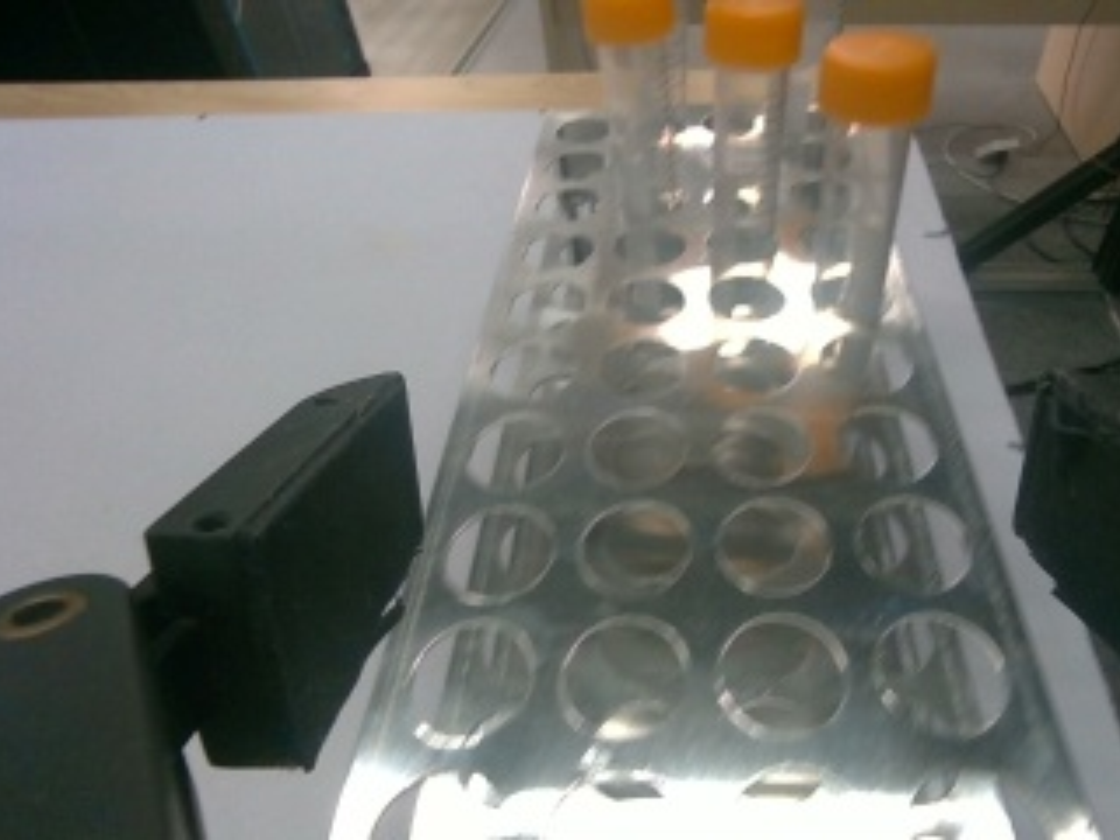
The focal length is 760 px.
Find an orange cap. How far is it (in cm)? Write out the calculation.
Location: (880, 61)
Opposite edges: (820, 78), (932, 78)
Span in the image = 932 - 820 = 112 px
True span ~ 2.1 cm
Distance = focal length * true span / span in the image = 760 * 2.1 / 112 = 14.2 cm
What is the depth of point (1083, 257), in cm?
146.8
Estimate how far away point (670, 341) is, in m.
0.170
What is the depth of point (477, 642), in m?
0.121
